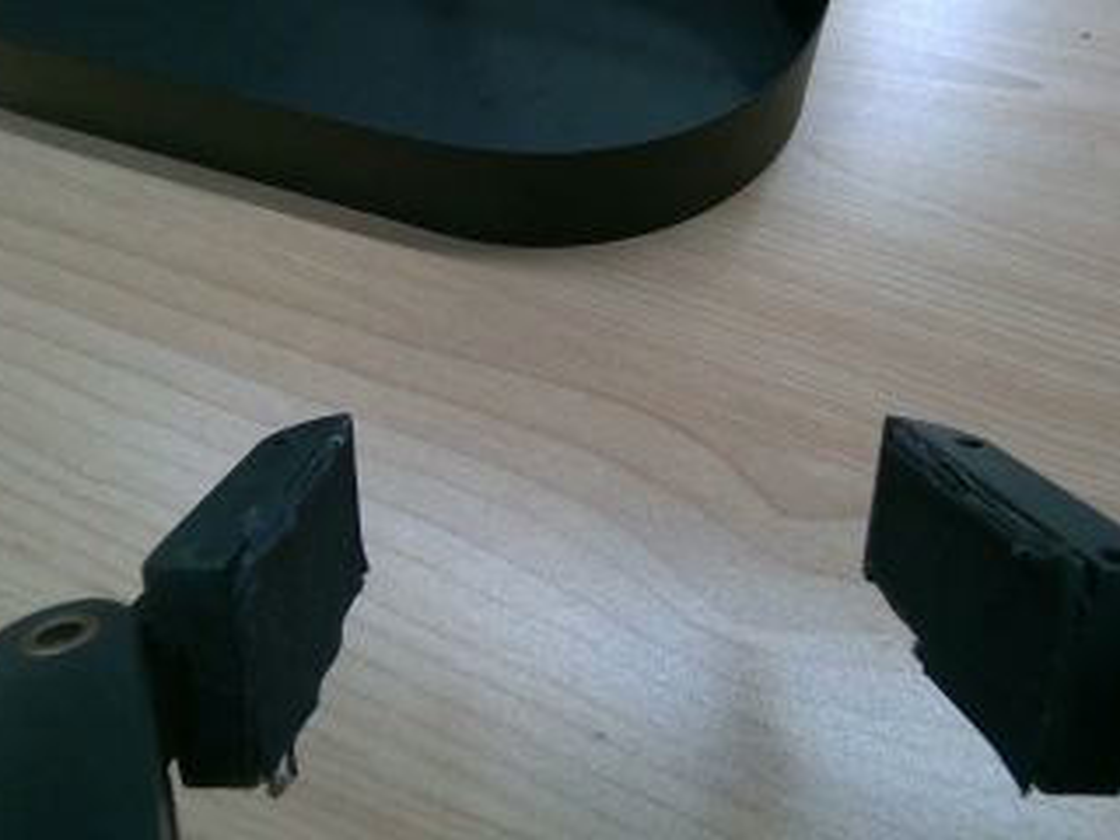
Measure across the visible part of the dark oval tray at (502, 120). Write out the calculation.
Actual size ~ 21.3 cm
Edges: (50, 122), (792, 122)
Apparent size = 792 - 50 = 742 px
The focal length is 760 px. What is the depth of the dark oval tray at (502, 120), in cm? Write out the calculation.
Distance = focal length * actual size / apparent size = 760 * 21.3 / 742 = 21.8 cm
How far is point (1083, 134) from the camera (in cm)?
20.6
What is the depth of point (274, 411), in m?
0.171
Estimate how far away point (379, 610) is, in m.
0.147
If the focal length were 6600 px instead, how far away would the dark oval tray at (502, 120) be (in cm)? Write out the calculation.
Distance = focal length * actual size / apparent size = 6600 * 21.3 / 742 = 189.5 cm
